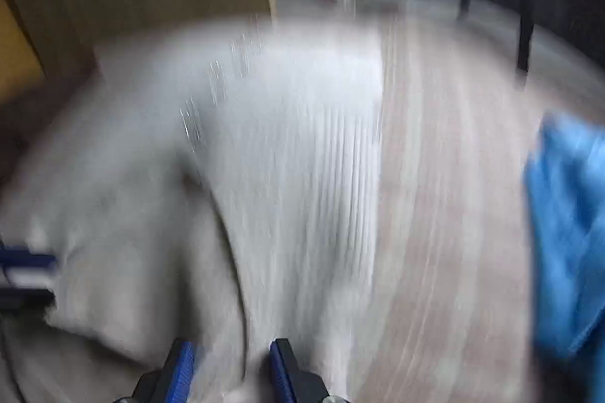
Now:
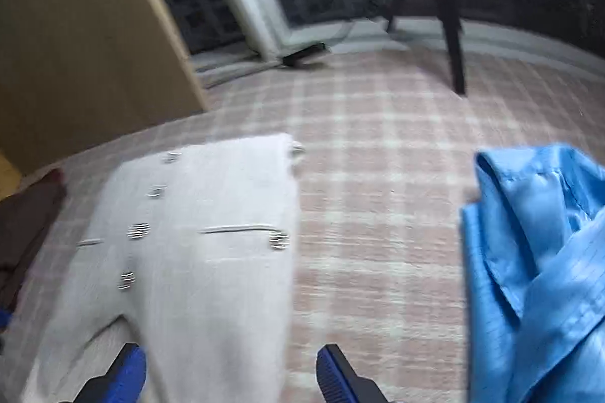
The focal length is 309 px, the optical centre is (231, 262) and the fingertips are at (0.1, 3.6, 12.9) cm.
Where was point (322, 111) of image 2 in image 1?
[399, 57]
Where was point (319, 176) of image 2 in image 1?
[397, 118]
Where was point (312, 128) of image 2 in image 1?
[389, 70]
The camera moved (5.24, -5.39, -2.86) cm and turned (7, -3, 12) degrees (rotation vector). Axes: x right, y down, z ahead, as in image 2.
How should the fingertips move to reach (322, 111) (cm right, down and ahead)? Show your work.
Same point in image 1: (399, 57)
Lens distortion: too large to triangulate
Estimated depth ~ 26.8 cm
Right of the camera ~ 9.0 cm
Down from the camera ~ -14.8 cm
Offset = (right, down, depth) - fingertips = (9.0, -14.8, 26.8) - (0.1, 3.6, 12.9) = (8.9, -18.4, 13.9) cm
Would closing now pinch that exact spot? no
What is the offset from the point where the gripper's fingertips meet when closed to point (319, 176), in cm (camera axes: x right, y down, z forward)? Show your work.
Same point in image 1: (397, 118)
Lens distortion: too large to triangulate
Estimated depth ~ 23.3 cm
Right of the camera ~ 7.0 cm
Down from the camera ~ -6.8 cm
Offset = (right, down, depth) - fingertips = (7.0, -6.8, 23.3) - (0.1, 3.6, 12.9) = (6.9, -10.4, 10.4) cm
Would closing now pinch that exact spot? no
